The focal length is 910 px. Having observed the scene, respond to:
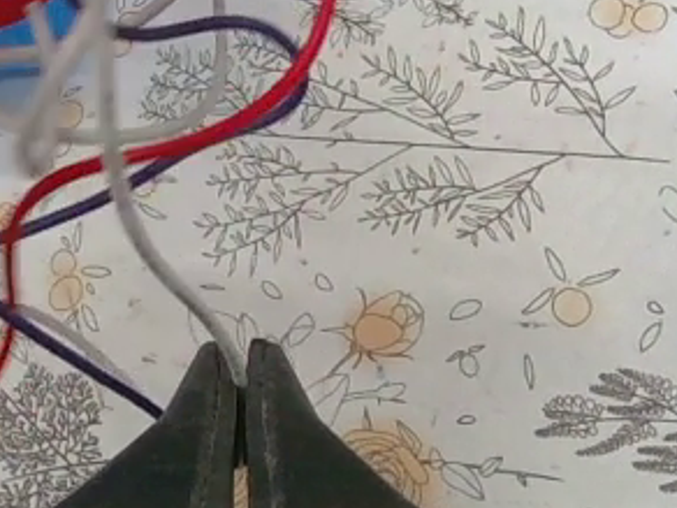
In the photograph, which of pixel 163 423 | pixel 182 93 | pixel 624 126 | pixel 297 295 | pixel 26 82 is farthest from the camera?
pixel 26 82

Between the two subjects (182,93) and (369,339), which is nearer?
(369,339)

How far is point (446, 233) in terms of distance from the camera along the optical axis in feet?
0.79

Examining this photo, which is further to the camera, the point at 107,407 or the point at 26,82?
the point at 26,82

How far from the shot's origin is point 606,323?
0.22 meters

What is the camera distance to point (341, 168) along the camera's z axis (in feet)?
0.84

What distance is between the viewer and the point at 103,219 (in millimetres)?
281

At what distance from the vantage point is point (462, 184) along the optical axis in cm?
24.2

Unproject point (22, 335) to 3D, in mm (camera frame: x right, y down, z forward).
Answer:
(-101, 26, 282)

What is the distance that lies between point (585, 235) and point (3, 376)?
0.589 feet

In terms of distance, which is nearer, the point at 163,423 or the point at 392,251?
the point at 163,423

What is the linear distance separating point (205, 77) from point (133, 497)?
213 millimetres

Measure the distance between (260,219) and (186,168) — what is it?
32 millimetres

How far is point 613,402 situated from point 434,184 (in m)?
0.07

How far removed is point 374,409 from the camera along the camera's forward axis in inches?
9.28

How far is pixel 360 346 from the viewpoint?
0.24 metres

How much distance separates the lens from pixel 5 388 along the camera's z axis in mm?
279

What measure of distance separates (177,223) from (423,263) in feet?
0.25

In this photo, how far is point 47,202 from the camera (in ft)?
0.96

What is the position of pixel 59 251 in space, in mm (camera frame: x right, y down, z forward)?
(-89, -1, 285)

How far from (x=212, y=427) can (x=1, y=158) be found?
229 millimetres

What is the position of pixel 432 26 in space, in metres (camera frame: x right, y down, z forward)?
(0.026, -0.063, 0.257)

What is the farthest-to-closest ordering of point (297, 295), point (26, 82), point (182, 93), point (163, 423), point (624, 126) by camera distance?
point (26, 82) → point (182, 93) → point (297, 295) → point (624, 126) → point (163, 423)
